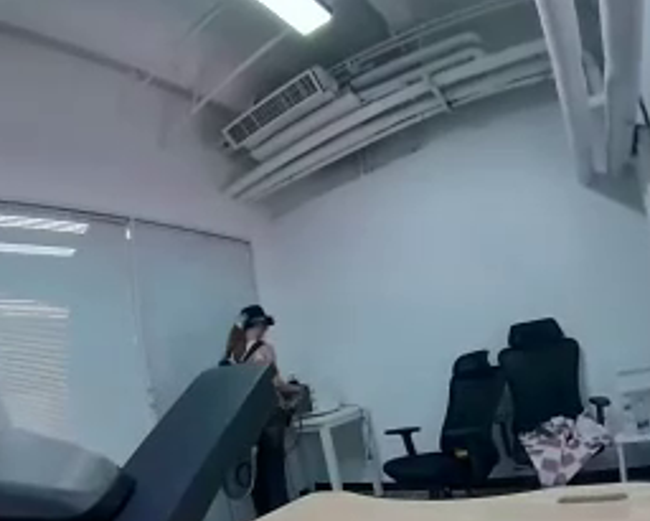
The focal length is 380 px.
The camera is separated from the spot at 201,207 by 340.5 cm.
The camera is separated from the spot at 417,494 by 233.3 cm.
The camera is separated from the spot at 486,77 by 243.3 cm.
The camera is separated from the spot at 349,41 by 297.8 cm.
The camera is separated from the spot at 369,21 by 280.8 cm.
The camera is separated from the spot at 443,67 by 248.5 cm.
